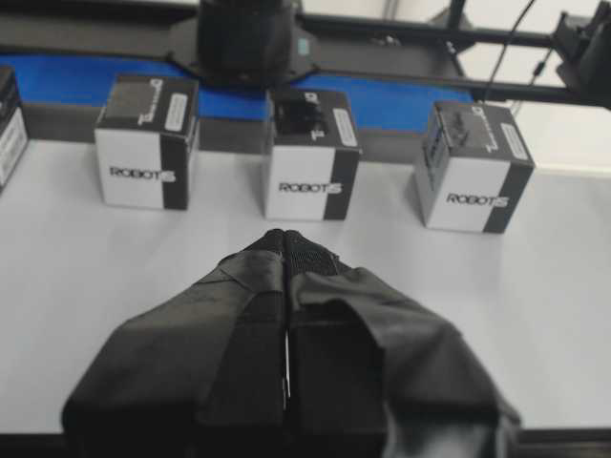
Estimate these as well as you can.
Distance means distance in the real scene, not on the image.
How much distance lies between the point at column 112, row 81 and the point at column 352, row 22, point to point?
I'd say 382 millimeters.
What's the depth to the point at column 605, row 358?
Somewhere near 312 millimeters.
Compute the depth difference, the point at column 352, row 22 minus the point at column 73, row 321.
Around 624 millimeters deeper.
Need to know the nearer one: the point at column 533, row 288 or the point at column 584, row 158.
Pretty sure it's the point at column 533, row 288.
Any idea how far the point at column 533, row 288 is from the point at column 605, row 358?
53 millimeters or so.
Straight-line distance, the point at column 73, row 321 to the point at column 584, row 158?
Around 1913 millimeters.
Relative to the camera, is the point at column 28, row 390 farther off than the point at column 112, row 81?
nope
